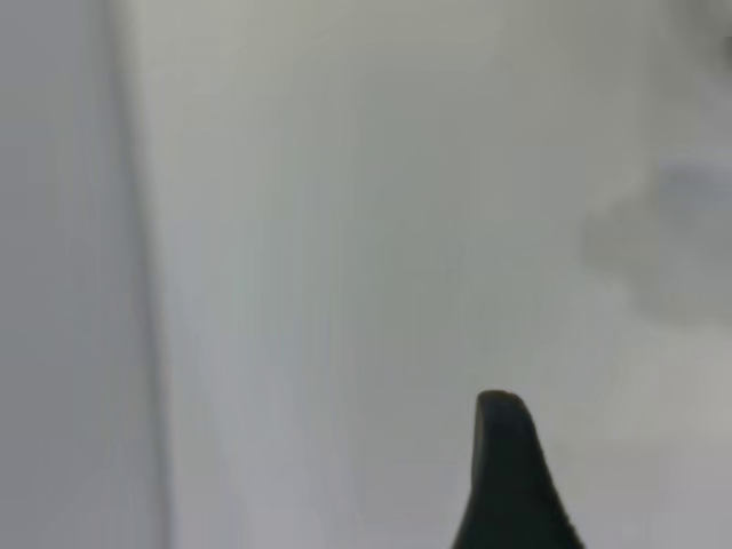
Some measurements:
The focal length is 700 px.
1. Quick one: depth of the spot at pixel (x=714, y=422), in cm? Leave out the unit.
27.3
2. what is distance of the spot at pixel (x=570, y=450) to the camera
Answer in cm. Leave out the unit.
31.0
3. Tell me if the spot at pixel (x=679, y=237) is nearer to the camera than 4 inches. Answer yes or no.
no
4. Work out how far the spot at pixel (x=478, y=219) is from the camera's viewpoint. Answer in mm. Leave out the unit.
295
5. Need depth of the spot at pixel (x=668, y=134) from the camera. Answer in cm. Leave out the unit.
24.7
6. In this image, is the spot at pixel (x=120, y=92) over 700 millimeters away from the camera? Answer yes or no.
no
